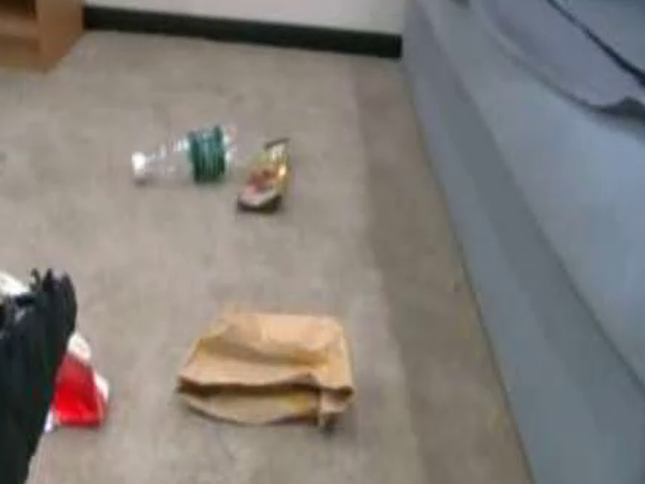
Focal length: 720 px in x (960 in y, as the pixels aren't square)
- What is the maximum extent of the brown paper bag at (261, 367)?
- 17.8 cm
- Let me know the depth of the brown paper bag at (261, 367).
- 75.7 cm
